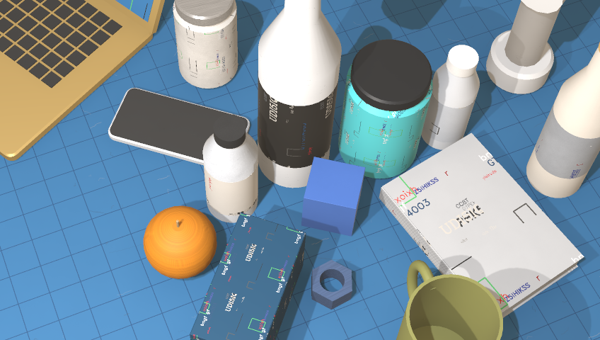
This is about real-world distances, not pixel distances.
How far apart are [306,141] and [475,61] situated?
0.182 m

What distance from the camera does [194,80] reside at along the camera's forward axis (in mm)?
1110

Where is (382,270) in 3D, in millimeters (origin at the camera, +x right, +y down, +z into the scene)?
(83, 100, 1019)

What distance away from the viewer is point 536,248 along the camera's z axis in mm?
1012

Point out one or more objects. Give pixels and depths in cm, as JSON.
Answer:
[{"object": "bottle", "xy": [231, 169], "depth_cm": 95.5}]

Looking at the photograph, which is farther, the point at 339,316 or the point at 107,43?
the point at 107,43

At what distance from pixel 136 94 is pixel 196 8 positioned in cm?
13.7

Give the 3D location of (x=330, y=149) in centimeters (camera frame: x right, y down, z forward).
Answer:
(3.2, -2.2, 109.0)

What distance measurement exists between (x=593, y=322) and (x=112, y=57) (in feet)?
1.910

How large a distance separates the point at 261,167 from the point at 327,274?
14.1 centimetres

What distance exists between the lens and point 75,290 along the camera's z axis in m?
0.994

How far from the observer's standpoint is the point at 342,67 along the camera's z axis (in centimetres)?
114.7

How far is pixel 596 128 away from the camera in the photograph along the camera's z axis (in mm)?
957

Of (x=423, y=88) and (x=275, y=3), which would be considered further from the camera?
(x=275, y=3)

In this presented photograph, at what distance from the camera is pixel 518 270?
3.276 ft

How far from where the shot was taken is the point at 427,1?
120.2 cm

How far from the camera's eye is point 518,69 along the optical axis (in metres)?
1.112

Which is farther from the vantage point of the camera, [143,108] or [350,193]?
[143,108]
